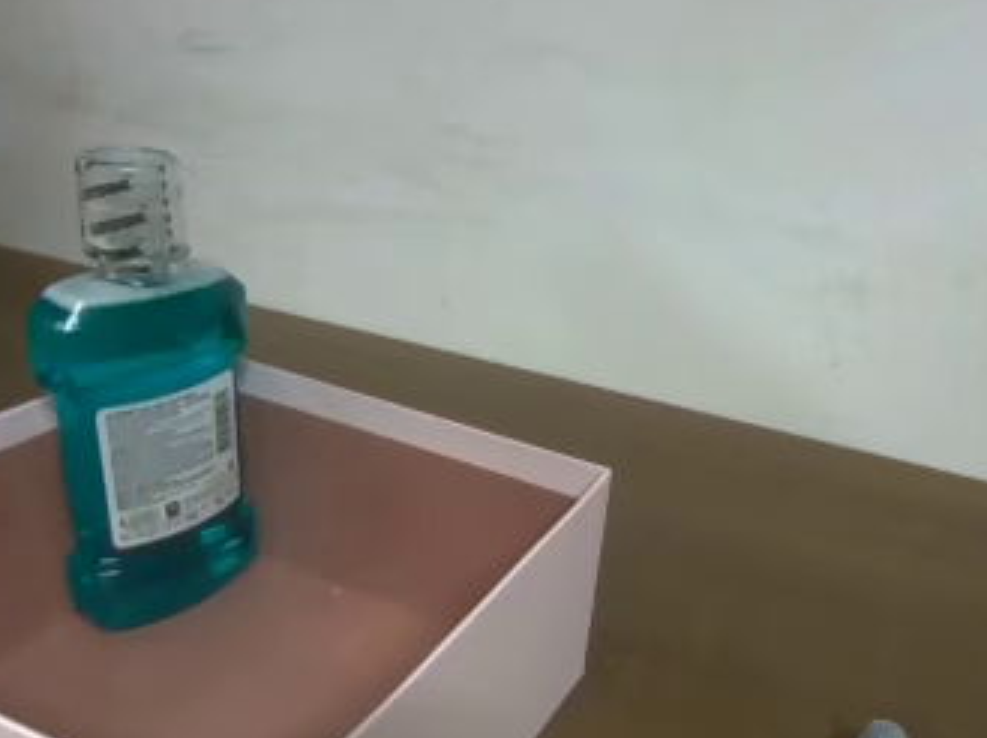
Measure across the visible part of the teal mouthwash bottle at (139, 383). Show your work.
Physical size ≈ 17.3 cm
Edges: (129, 149), (151, 620)
Size in pixels = sqrt((151 - 129)^2 + (620 - 149)^2) = 472 px
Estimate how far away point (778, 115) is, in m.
0.540
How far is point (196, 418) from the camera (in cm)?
35.6
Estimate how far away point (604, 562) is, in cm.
46.4
